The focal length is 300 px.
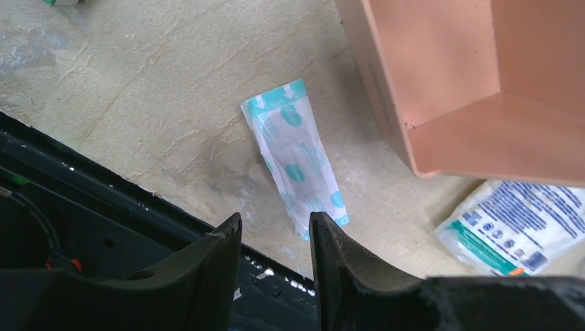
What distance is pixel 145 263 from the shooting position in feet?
0.557

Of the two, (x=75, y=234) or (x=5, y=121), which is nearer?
(x=5, y=121)

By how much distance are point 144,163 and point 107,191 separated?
2.5 centimetres

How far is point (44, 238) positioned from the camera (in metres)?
0.146

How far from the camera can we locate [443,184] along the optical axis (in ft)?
0.550

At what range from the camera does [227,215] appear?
169 millimetres

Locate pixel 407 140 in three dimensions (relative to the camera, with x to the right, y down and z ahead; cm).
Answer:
(4.0, -1.0, 10.8)

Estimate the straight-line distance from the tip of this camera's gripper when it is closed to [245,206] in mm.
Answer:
28

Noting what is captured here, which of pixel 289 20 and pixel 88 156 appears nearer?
pixel 289 20

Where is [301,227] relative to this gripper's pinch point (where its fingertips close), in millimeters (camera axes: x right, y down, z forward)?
(11, 10, 25)

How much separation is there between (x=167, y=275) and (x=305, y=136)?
0.094 m

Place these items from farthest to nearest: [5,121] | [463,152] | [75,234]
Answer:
[75,234], [5,121], [463,152]

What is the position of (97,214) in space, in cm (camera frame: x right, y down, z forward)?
(-10.6, 2.4, 15.6)

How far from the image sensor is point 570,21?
0.312ft

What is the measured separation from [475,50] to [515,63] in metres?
0.017

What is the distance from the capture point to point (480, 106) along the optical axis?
13.9cm

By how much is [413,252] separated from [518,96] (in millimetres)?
107

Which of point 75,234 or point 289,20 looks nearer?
point 289,20

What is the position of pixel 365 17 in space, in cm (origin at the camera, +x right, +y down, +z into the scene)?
(2.1, -4.6, 9.0)

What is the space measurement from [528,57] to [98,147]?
197 millimetres

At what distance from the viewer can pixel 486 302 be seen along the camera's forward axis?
3.2 centimetres

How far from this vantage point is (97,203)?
0.515ft

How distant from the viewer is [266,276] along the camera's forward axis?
188 millimetres

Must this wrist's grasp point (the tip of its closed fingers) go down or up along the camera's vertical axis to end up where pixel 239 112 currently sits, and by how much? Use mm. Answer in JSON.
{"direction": "up", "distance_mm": 52}

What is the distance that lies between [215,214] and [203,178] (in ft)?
0.076

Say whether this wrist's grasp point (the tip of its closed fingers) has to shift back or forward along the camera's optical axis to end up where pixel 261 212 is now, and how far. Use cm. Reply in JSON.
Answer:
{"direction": "forward", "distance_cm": 2.1}

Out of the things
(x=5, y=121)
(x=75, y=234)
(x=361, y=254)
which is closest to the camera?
(x=361, y=254)
